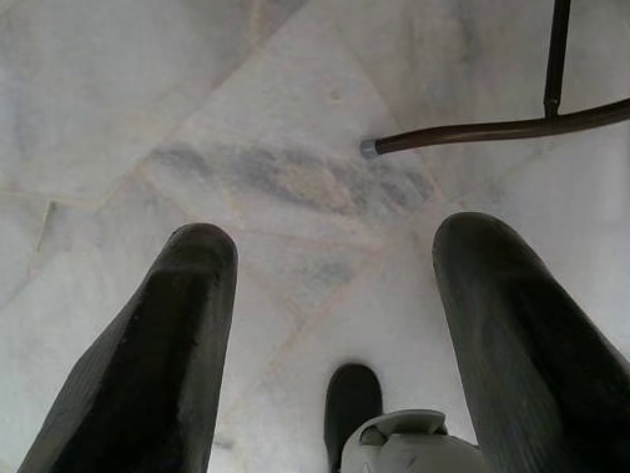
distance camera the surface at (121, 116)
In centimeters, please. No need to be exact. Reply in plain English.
Seen from the camera, the surface at (121, 116) lies at a depth of 68 cm.

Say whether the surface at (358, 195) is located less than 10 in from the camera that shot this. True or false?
false

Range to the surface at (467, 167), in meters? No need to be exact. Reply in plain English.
Along the camera's viewing axis, the surface at (467, 167) is 0.68 m out.

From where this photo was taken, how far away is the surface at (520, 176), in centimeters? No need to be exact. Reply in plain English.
The camera is separated from the surface at (520, 176) by 69 cm.

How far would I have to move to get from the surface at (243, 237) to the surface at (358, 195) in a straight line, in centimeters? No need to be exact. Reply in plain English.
The actual distance between the surface at (243, 237) and the surface at (358, 195) is close to 16 cm.

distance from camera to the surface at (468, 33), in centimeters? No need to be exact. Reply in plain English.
The surface at (468, 33) appears at a camera distance of 72 cm.

